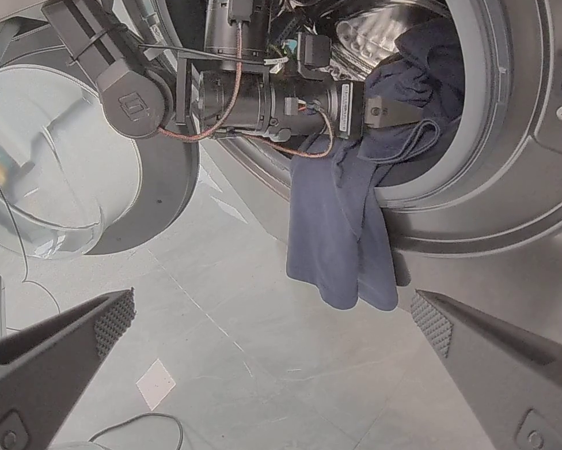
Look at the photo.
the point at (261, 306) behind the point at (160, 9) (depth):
16.7 inches
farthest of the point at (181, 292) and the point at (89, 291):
The point at (89, 291)
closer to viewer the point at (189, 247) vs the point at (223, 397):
The point at (223, 397)
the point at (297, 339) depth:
22.8 inches
